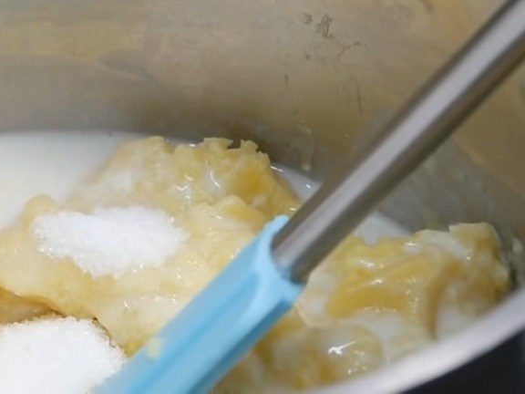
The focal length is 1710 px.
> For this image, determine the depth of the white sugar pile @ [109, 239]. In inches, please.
16.4
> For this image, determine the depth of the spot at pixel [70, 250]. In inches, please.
16.3
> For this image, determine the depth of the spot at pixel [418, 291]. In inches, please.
15.4
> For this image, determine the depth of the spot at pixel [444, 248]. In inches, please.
16.0
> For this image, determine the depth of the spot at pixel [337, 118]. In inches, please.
17.5
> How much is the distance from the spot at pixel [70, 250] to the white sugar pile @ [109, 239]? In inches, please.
0.4
